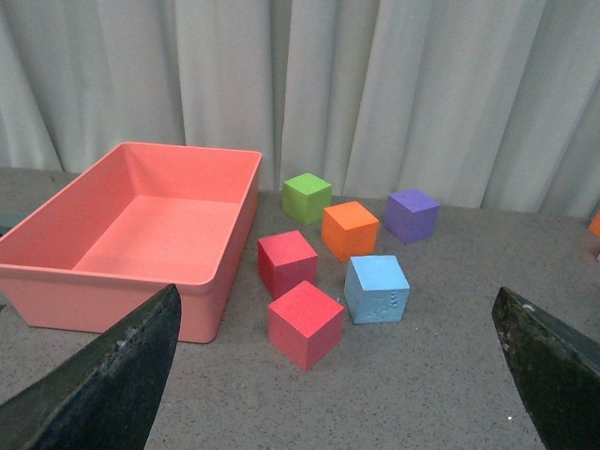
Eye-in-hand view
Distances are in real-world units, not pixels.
Q: So how far is point (x=44, y=201) from point (x=345, y=354)? Tell me briefly.
A: Straight line: 60.1 centimetres.
Q: Answer this for the image: point (x=258, y=281) closer to the camera than point (x=345, y=354)? Yes or no?
A: no
Q: From this vantage point, how far off is point (x=35, y=246)? Answer in a sentence.
A: The depth is 43.9 centimetres.
